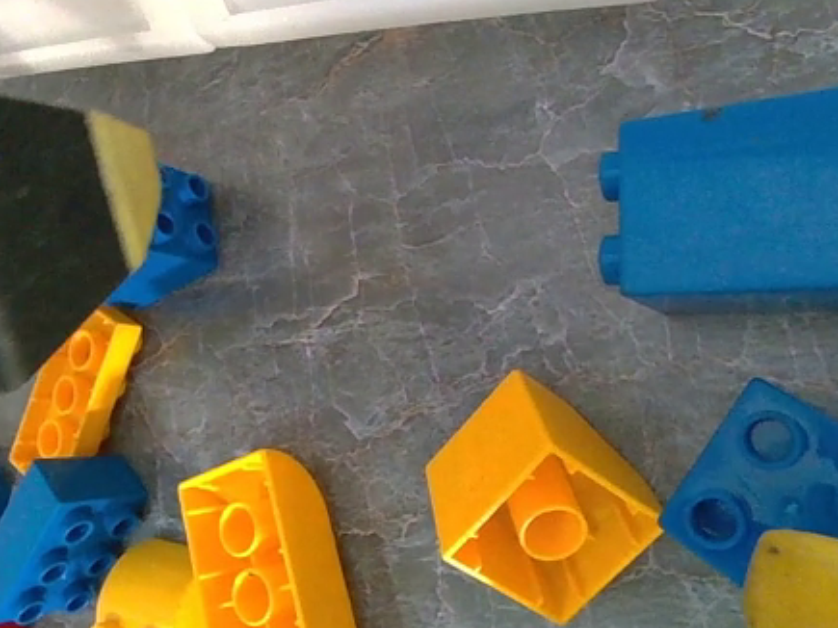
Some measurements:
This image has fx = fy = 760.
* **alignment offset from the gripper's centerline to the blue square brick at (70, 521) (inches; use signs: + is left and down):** 3.3, 3.2
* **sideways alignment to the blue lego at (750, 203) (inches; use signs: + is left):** -2.4
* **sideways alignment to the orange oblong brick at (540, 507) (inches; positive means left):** -1.3
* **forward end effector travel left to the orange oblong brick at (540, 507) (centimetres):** 4.0
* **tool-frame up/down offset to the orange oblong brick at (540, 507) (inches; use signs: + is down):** 1.0
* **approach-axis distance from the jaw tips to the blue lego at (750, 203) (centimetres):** 4.5
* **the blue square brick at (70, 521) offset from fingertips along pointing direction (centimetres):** 9.3
